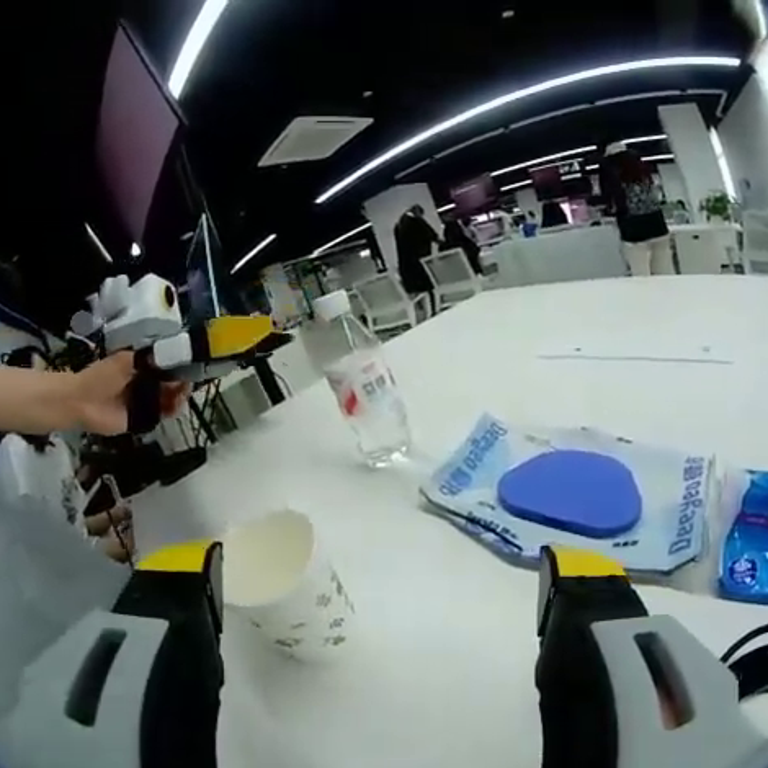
Q: Is the breadth of the bottle smaller than 10 centimetres?
A: Yes.
Q: Whats the length of the bottle
A: 17.1 centimetres.
